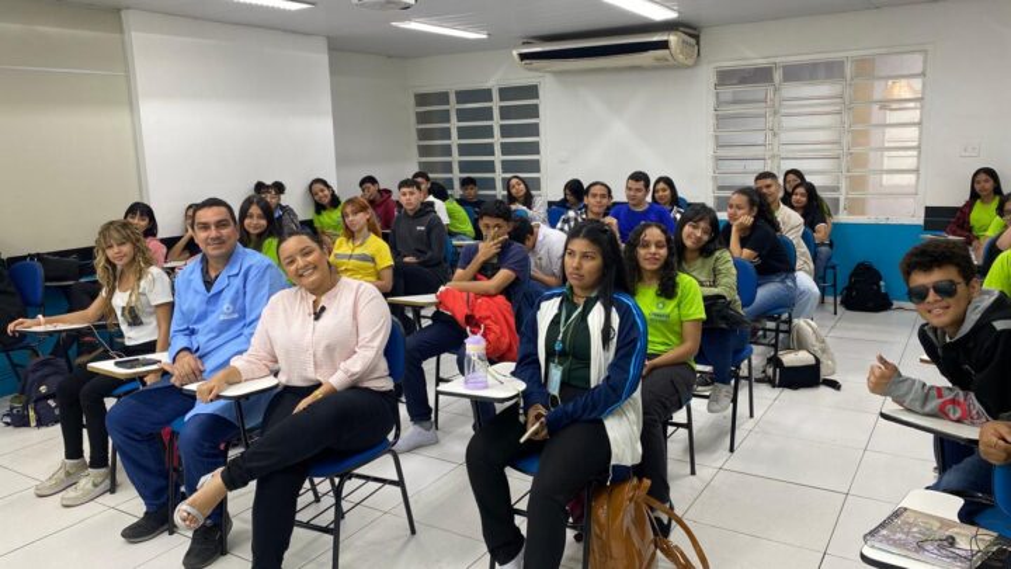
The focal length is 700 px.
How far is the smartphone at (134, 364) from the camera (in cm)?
303.9
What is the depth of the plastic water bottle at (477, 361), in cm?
274.8
